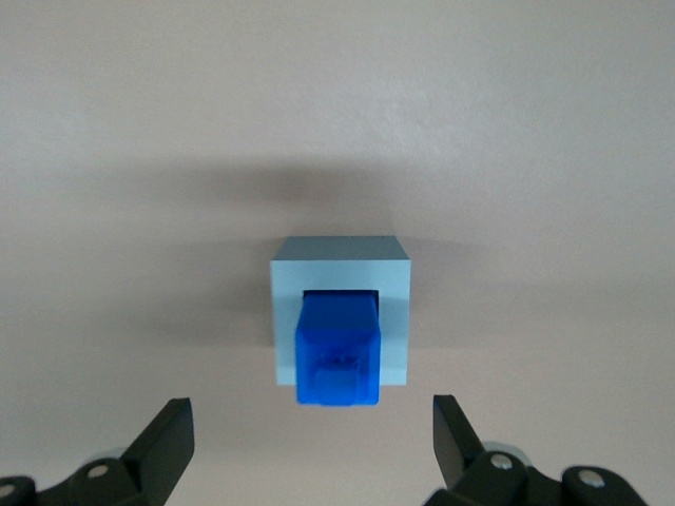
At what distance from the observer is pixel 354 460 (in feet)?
1.288

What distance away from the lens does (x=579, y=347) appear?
1.198 ft

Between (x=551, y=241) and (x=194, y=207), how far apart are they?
0.301 metres

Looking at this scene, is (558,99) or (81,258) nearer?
(558,99)

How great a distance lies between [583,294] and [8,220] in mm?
496

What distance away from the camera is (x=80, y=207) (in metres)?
0.336

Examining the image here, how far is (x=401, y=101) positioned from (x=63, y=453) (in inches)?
17.79

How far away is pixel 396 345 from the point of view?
0.281 m

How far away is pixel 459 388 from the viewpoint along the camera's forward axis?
37.4 cm

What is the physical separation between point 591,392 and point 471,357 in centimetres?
12.0

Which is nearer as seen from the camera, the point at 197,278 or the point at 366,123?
the point at 366,123

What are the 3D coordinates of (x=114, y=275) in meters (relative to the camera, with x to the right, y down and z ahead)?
(-0.197, 0.019, 0.349)

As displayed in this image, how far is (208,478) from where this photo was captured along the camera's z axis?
39.7cm

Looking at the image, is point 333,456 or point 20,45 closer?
point 20,45

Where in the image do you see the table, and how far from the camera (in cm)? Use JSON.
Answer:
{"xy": [548, 158], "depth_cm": 32.7}

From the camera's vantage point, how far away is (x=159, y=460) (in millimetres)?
114

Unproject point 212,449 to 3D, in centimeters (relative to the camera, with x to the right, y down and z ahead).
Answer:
(-12.5, 19.0, 39.0)

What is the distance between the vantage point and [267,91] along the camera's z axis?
1.035ft
